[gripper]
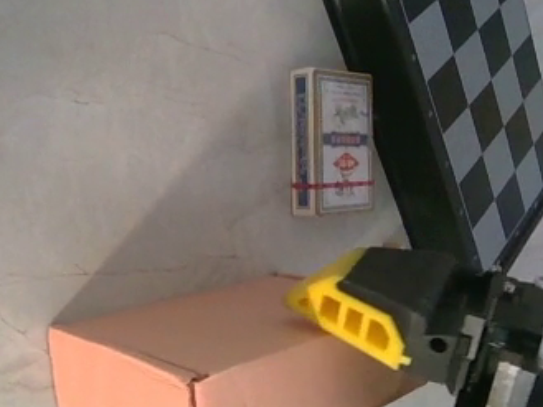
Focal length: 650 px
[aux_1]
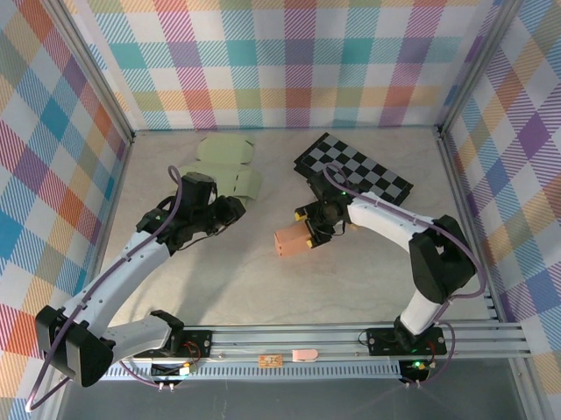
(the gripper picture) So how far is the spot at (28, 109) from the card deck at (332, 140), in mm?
about 189 mm
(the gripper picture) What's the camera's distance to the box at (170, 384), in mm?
about 221 mm
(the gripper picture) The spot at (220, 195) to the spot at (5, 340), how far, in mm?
about 140 mm
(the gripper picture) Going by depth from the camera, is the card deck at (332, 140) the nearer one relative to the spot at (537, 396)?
no
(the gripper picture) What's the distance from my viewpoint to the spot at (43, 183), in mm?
about 281 mm
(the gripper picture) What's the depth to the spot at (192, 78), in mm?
about 342 mm
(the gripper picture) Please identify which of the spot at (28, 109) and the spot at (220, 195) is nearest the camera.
the spot at (28, 109)
